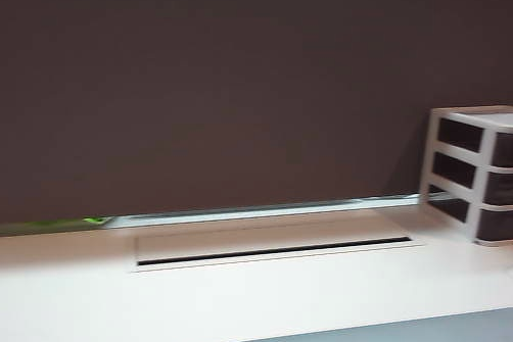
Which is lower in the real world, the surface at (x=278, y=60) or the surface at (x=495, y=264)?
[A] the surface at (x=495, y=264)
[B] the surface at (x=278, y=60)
A
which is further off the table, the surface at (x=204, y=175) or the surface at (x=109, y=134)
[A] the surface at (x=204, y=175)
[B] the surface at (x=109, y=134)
B
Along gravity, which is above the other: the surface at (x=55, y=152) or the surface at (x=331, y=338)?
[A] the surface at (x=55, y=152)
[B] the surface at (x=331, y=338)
A
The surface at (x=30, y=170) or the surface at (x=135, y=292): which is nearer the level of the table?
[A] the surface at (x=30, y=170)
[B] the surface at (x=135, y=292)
B
